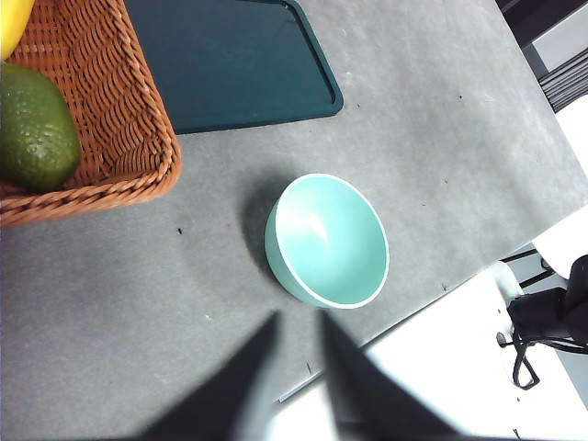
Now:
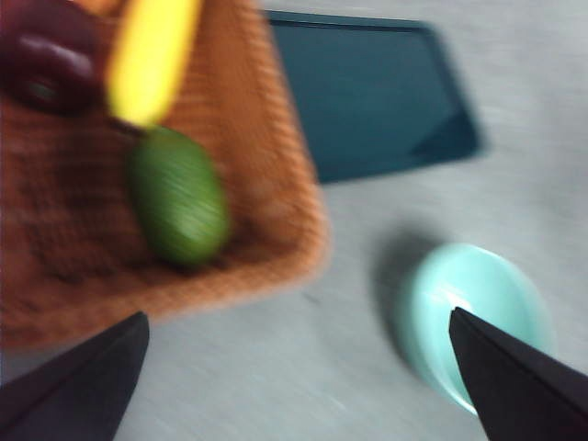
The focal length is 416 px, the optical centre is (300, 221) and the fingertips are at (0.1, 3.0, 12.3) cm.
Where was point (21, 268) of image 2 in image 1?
out of view
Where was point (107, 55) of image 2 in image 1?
out of view
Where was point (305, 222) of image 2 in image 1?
[161, 149]
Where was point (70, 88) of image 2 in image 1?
out of view
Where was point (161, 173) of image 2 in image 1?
[6, 98]
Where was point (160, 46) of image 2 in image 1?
out of view
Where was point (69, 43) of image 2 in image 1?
out of view
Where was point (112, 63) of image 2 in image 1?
out of view
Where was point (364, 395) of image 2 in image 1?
[233, 309]
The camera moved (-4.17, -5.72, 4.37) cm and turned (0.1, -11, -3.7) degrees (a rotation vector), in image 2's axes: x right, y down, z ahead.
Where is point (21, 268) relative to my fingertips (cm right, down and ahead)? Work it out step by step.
Match in image 1: out of view, so can't triangulate
Depth by eye ~ 23.6 cm
Right of the camera = (x - centre x) * depth / focal length = (21 - 300) * 23.6 / 416 = -15.8 cm
Down from the camera = (y - centre y) * depth / focal length = (268 - 221) * 23.6 / 416 = 2.7 cm
Offset = (right, down, depth) - fingertips = (-15.8, 2.7, 23.6) - (0.1, 3.0, 12.3) = (-15.9, -0.3, 11.3) cm
If I closed now, would that point be between the fingertips? no
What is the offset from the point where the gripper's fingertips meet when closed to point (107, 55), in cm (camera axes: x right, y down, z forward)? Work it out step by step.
Match in image 1: out of view, so can't triangulate
Depth by eye ~ 26.3 cm
Right of the camera = (x - centre x) * depth / focal length = (107 - 300) * 26.3 / 416 = -12.2 cm
Down from the camera = (y - centre y) * depth / focal length = (55 - 221) * 26.3 / 416 = -10.5 cm
Offset = (right, down, depth) - fingertips = (-12.2, -10.5, 26.3) - (0.1, 3.0, 12.3) = (-12.3, -13.5, 14.0) cm
If I closed now, would that point be between the fingertips? no
